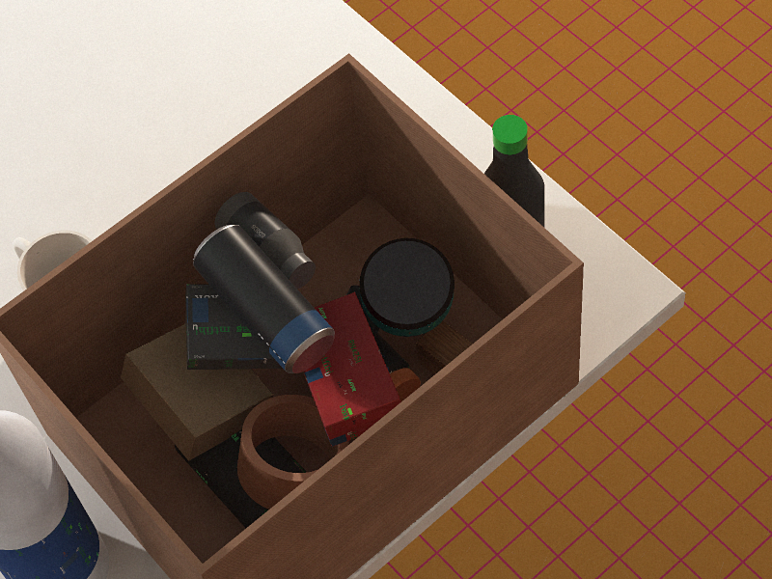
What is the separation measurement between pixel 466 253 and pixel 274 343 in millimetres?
257

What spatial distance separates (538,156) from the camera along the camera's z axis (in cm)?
255.4

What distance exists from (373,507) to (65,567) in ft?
0.874

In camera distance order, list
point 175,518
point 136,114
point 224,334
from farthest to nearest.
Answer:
point 136,114
point 175,518
point 224,334

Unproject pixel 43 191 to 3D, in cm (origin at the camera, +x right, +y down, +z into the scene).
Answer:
(-34.9, -10.0, 176.8)

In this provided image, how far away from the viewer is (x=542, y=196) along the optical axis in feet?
5.098

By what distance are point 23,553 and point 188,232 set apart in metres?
0.323

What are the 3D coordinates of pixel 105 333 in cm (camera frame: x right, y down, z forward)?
(-25.4, 4.0, 156.9)

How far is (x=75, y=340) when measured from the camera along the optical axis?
1.543 m

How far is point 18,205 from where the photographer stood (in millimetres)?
1762

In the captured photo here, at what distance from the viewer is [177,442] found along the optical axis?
150.7 centimetres

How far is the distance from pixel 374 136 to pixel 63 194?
0.355 metres

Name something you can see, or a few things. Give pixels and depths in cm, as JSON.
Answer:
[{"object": "can", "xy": [263, 298], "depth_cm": 144.0}]

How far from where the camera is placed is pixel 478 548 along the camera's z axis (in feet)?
7.401

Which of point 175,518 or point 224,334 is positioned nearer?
point 224,334

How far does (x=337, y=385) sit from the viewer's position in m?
1.471

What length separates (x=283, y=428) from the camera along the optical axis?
1529mm

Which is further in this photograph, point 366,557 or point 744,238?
point 744,238
